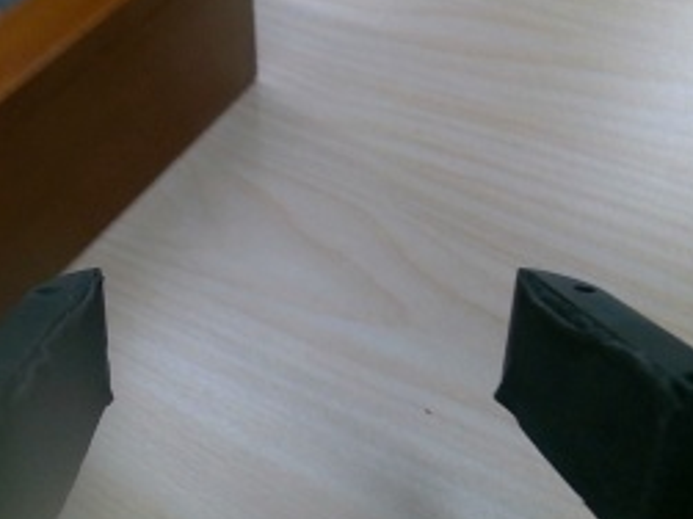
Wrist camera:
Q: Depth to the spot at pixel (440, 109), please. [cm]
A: Maybe 21.2 cm.
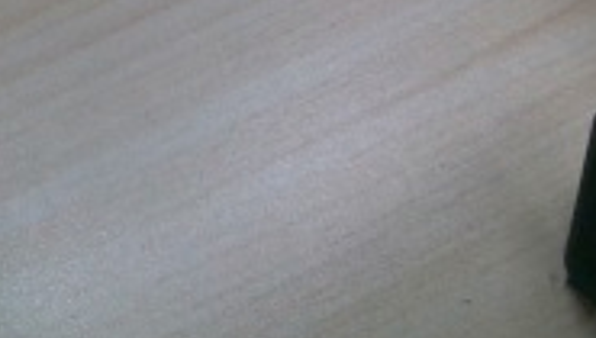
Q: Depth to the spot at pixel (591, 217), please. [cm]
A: Maybe 9.5 cm.
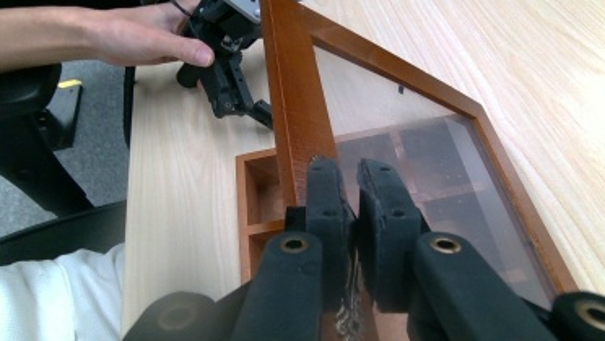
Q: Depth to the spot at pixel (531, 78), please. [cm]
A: Maybe 35.2 cm.
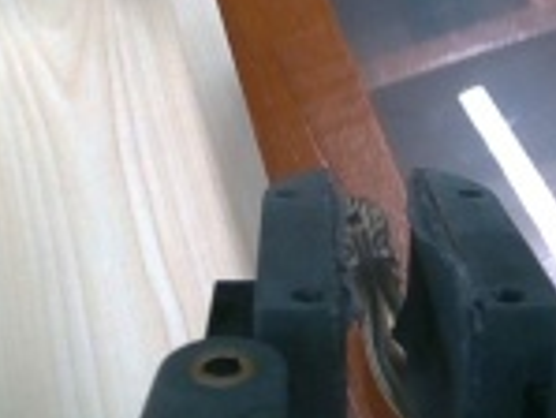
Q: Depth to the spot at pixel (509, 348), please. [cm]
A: Maybe 7.6 cm.
